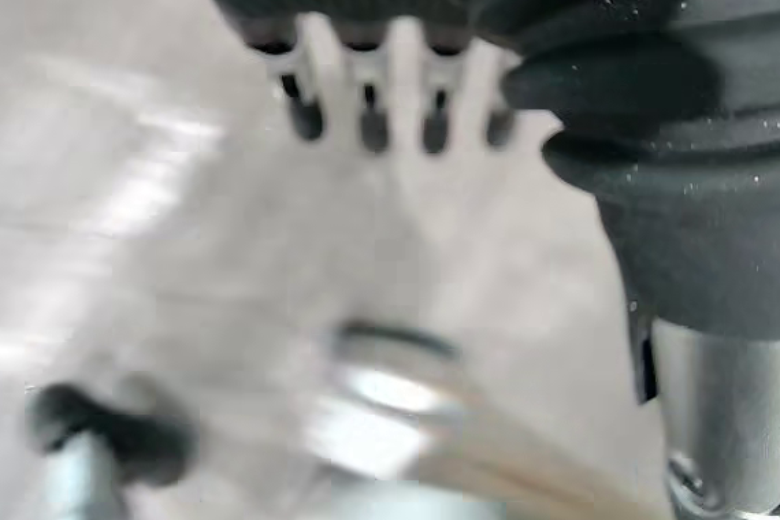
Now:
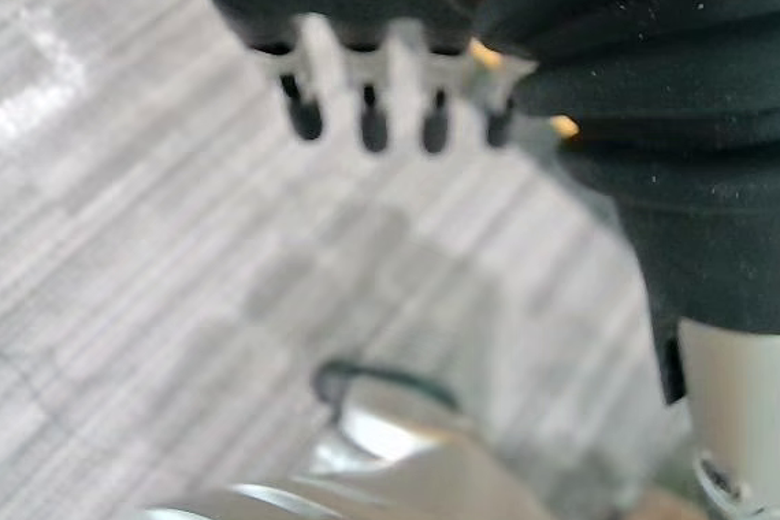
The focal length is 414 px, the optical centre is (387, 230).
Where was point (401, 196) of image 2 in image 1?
[564, 207]
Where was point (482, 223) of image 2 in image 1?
hidden
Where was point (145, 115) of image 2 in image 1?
[303, 186]
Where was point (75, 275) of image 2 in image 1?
[293, 353]
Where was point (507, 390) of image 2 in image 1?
hidden
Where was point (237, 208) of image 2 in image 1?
[413, 258]
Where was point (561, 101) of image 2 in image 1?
on the gripper
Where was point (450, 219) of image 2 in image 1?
hidden
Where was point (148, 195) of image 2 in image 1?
[330, 264]
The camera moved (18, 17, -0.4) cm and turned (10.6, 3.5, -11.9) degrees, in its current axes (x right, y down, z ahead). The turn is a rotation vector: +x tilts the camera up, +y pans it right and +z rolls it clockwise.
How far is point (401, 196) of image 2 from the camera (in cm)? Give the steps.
In image 1: (564, 207)
Lens distortion: small
Without the rotation = (564, 207) rotated by (-10.6, -3.5, 11.9) degrees = (530, 317)
Parallax in x = 530 - 401 = 129 px
Pixels from centre = 530 - 387 = 143 px
Depth = (focal length * move right - pixels from centre * move ahead) / parallax = (414 * 18 - 143 * (-0.4)) / 129 = (7452 - (-57.2)) / 129 = 7509.2 / 129 = 58.2 cm
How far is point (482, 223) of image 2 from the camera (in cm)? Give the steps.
In image 1: hidden, so can't triangulate
Estimated depth ~ 59.4 cm
